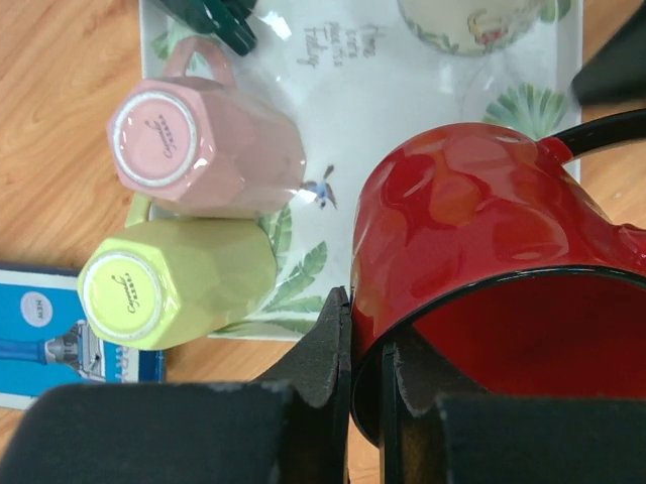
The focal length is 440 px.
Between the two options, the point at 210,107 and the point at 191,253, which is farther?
the point at 191,253

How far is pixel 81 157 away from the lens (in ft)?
1.251

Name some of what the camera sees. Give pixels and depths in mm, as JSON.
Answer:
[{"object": "red mug", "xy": [482, 221], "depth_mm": 103}, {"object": "lime mug", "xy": [174, 282], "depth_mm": 236}, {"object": "pink mug", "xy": [204, 141], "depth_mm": 223}]

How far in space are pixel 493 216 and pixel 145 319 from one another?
19.7cm

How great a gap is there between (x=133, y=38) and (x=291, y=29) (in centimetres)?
13.3

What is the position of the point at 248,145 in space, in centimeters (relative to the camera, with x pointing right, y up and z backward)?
(-4.0, 5.3, -24.5)

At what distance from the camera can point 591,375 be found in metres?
0.129

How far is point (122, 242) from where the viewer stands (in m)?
0.242

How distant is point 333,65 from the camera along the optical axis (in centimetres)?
31.4

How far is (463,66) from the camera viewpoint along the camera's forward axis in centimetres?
29.1

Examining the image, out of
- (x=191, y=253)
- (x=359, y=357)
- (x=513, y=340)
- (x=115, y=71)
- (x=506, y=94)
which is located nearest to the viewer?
(x=359, y=357)

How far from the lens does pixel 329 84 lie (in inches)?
12.44

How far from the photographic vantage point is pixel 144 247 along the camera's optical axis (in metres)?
0.238

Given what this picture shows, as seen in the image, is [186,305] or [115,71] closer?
[186,305]

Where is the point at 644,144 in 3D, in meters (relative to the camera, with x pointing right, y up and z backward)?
(0.215, 0.066, -0.269)

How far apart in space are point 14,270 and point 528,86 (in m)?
0.409

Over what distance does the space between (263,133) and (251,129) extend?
1.3 centimetres

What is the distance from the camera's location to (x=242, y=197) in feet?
0.861
